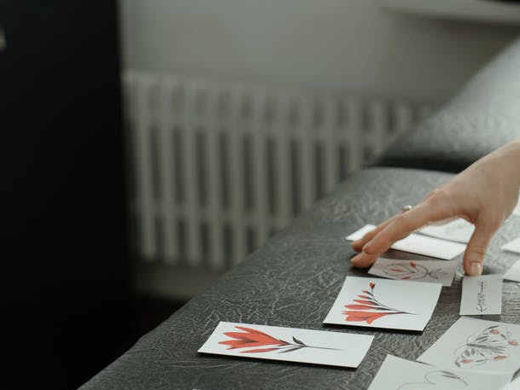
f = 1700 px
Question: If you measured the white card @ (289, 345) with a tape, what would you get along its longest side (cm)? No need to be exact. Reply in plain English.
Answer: Approximately 13 centimeters.

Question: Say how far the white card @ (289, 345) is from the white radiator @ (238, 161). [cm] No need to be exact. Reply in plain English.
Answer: Estimated: 148 centimeters.

